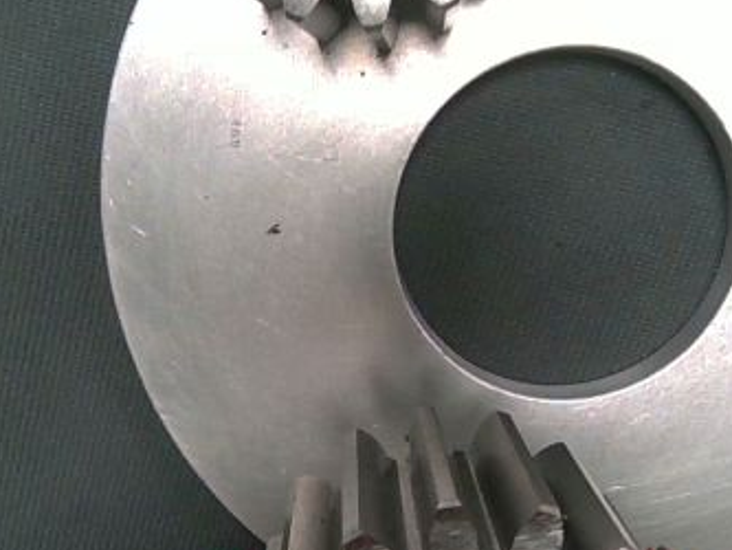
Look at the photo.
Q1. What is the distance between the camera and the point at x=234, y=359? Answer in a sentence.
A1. The range from the camera to the point at x=234, y=359 is 128 millimetres.

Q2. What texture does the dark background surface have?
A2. A fine ribbed or woven texture

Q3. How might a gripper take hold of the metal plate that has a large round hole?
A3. Place one finger inside the hole and the other beyond the outer edge, then close gently on the rim between them.

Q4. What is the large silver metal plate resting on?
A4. A dark textured surface

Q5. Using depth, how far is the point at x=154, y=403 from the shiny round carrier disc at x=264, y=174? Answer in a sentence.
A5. The 3D distance between the point at x=154, y=403 and the shiny round carrier disc at x=264, y=174 comes to 39 millimetres.

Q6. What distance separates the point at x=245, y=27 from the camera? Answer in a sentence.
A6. The distance between the lens and the point at x=245, y=27 is 121 millimetres.

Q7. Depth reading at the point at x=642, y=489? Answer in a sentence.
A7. The scene depth at the point at x=642, y=489 is 128 millimetres.

